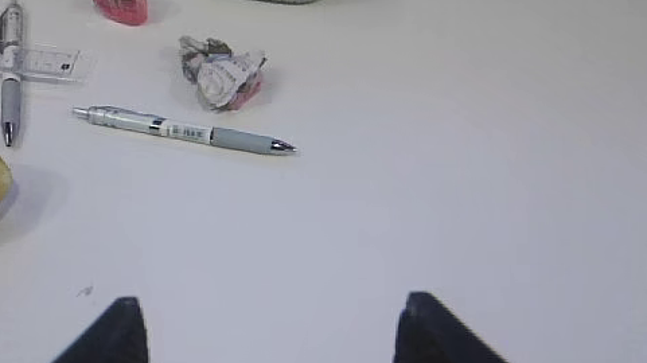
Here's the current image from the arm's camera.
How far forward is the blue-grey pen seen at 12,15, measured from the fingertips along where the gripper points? 39.9 cm
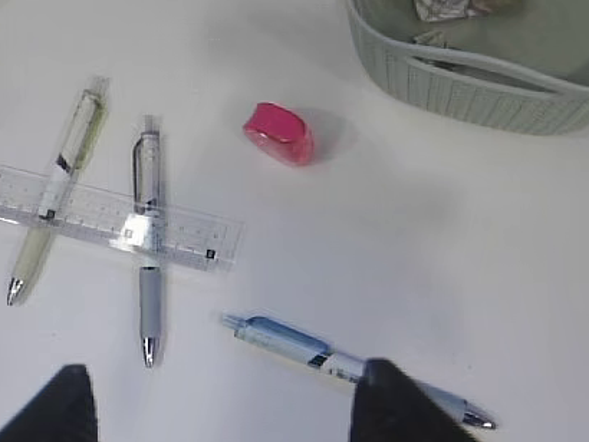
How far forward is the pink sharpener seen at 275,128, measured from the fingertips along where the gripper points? 26.8 cm
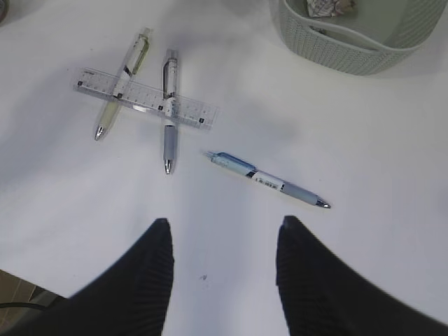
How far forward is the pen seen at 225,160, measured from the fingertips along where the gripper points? 24.2 cm
